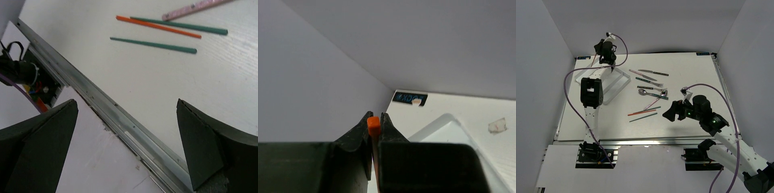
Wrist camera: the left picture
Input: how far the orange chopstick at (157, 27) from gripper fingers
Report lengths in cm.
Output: About 22.8 centimetres
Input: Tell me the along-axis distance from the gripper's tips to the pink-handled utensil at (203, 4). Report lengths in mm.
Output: About 206 millimetres
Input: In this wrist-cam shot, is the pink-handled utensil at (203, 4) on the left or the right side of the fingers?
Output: Right
